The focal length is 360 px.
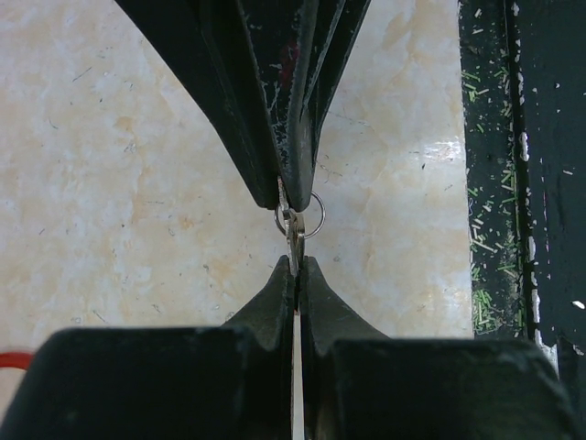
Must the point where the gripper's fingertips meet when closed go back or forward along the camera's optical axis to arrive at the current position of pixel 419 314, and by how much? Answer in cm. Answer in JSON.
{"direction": "forward", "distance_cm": 8.0}

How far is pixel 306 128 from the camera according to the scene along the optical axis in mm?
108

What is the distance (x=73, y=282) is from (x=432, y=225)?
0.298 metres

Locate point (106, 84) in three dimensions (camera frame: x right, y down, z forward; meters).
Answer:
(-0.177, -0.125, 0.328)

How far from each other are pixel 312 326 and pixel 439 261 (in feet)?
0.568

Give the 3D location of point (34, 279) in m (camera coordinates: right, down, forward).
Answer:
(-0.240, 0.053, 0.322)

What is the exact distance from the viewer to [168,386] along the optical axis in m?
0.031

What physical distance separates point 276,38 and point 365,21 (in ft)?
0.762

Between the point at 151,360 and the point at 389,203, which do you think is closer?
the point at 151,360

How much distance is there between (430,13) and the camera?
252 millimetres

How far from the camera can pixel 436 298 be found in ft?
0.747

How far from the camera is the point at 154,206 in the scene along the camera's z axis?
0.969 feet

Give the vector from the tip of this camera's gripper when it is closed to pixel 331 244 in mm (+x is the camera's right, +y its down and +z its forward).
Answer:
(23, -3, 102)

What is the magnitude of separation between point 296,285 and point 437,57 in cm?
21.2

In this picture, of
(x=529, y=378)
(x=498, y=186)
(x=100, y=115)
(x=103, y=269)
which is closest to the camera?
(x=529, y=378)

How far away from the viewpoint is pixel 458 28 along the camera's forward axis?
0.824ft

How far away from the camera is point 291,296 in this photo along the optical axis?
103 millimetres

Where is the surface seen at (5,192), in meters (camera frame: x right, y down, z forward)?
(-0.287, -0.027, 0.346)

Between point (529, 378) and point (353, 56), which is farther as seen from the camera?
point (353, 56)

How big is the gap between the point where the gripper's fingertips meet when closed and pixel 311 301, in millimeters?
51

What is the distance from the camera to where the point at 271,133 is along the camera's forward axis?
0.092m

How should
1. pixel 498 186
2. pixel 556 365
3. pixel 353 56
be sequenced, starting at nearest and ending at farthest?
pixel 556 365, pixel 498 186, pixel 353 56

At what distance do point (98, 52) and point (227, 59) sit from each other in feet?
1.098

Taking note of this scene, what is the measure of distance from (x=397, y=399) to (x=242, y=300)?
0.242m

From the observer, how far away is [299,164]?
0.103 meters

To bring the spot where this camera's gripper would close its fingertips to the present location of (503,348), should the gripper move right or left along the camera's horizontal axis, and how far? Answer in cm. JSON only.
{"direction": "right", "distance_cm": 1.8}

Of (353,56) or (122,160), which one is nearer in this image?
(353,56)
